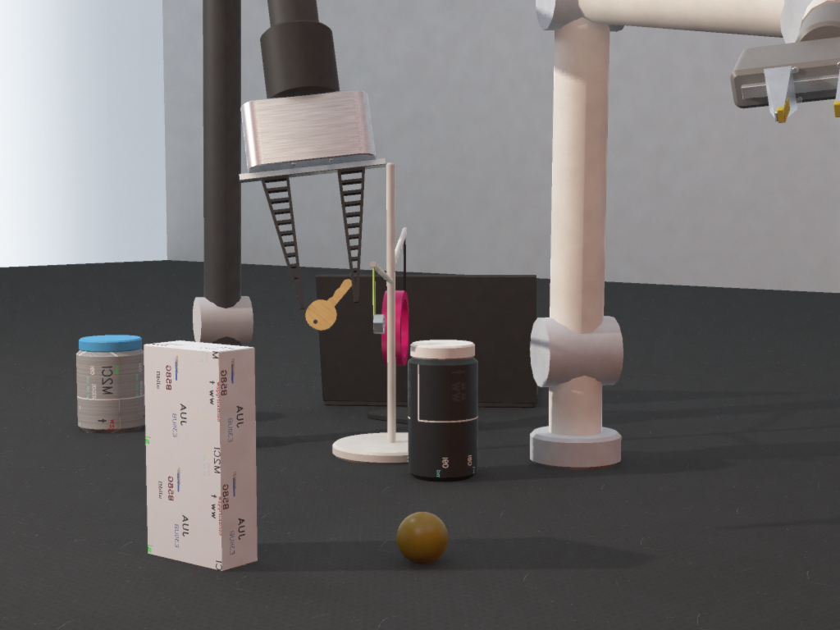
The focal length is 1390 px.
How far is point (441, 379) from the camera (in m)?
1.469
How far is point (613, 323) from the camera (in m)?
1.569
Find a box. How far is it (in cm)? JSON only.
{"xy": [201, 453], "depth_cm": 113.8}
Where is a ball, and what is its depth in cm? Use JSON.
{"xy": [422, 537], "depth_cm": 113.4}
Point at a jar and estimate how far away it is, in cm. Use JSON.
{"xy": [111, 384], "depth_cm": 178.8}
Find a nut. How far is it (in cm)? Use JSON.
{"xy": [379, 324], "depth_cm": 147.2}
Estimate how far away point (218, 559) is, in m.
1.134
